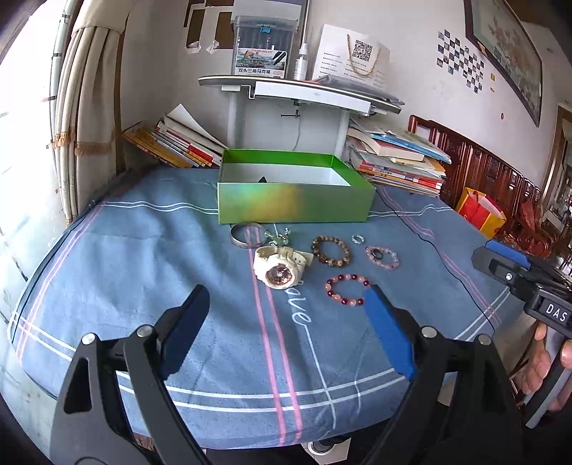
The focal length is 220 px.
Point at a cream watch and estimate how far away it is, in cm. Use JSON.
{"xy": [279, 268], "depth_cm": 24.1}
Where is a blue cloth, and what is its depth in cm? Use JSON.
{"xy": [292, 365], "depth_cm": 17.3}
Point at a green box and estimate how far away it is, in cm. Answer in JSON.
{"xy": [308, 187], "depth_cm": 34.1}
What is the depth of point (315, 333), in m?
0.206
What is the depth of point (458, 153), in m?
0.809
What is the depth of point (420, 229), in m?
0.414
